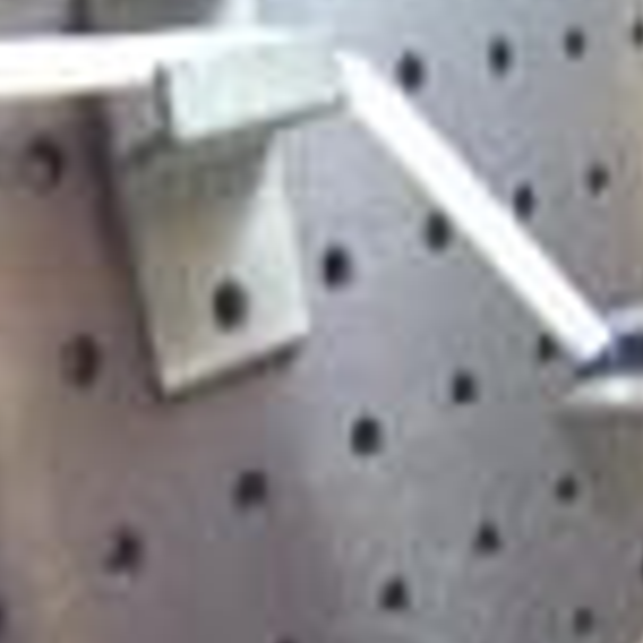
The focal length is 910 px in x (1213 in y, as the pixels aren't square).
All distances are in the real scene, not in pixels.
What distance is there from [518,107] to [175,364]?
3.50 inches

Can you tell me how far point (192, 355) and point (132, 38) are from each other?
4.0cm

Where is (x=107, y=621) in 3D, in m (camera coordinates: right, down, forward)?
(-0.035, 0.036, 0.140)

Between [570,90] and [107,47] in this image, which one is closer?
[107,47]

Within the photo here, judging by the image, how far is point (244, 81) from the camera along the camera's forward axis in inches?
4.91

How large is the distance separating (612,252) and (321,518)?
0.09 metres

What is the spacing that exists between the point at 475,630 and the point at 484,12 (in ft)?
0.32

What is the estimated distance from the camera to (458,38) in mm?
181

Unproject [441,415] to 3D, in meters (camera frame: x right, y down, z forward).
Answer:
(0.024, 0.014, 0.176)

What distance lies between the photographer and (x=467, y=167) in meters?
0.18

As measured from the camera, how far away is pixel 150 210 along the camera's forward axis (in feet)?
0.47

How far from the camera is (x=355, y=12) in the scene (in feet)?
0.55

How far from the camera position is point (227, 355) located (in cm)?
14.9

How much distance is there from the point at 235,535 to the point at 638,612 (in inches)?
4.26

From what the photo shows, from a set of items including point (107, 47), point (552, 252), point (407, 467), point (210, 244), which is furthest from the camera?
point (552, 252)

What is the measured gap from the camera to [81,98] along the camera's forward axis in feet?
0.46

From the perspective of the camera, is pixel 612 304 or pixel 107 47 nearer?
pixel 107 47

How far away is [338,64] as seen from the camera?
134mm

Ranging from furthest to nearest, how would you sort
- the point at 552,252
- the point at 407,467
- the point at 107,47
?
the point at 552,252
the point at 407,467
the point at 107,47

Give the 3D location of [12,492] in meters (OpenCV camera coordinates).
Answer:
(-0.048, 0.019, 0.133)

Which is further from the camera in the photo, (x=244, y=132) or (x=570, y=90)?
(x=570, y=90)

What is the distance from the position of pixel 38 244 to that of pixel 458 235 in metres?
0.08

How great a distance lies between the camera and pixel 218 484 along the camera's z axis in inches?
5.94
